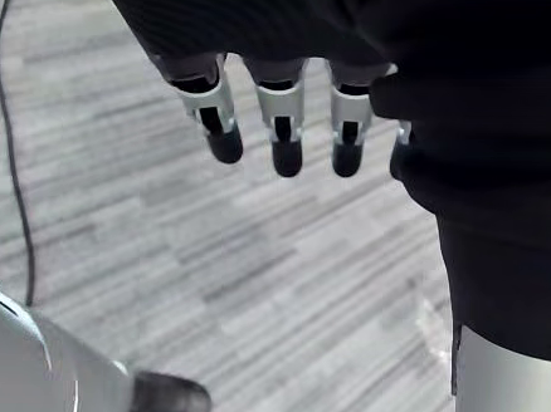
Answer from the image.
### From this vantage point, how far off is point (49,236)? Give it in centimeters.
About 57.0 cm

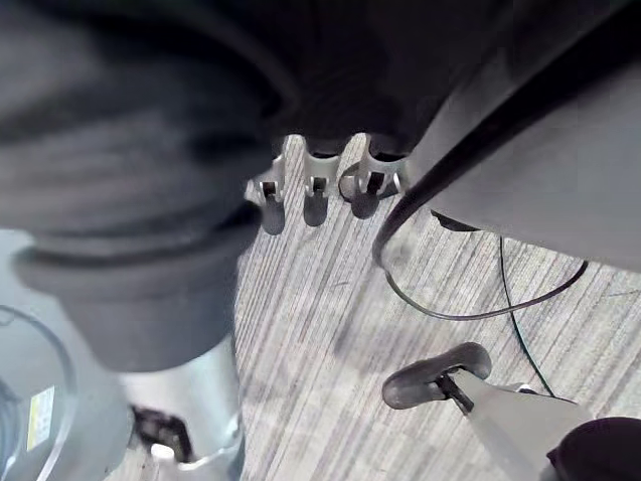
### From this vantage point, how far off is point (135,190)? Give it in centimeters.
About 4.4 cm

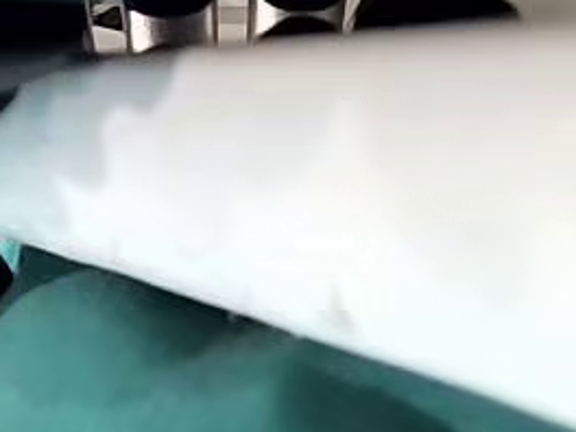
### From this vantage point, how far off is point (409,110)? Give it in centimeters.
About 5.7 cm

